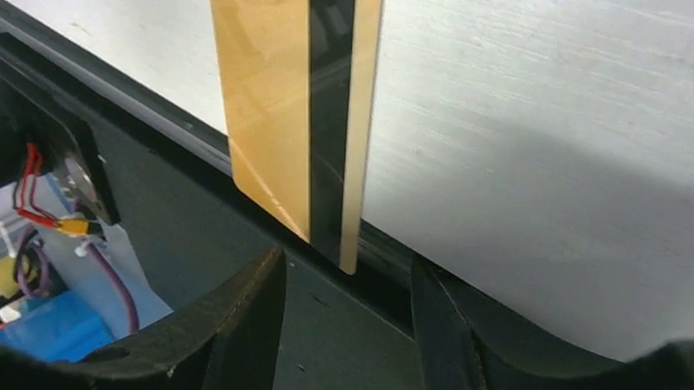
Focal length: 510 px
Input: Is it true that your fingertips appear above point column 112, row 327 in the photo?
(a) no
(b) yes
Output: b
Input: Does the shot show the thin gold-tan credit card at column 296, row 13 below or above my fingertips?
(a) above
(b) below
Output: a
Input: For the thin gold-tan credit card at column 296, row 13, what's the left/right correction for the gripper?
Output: left 1.0 cm
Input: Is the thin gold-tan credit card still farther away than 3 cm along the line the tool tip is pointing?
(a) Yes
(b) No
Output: b
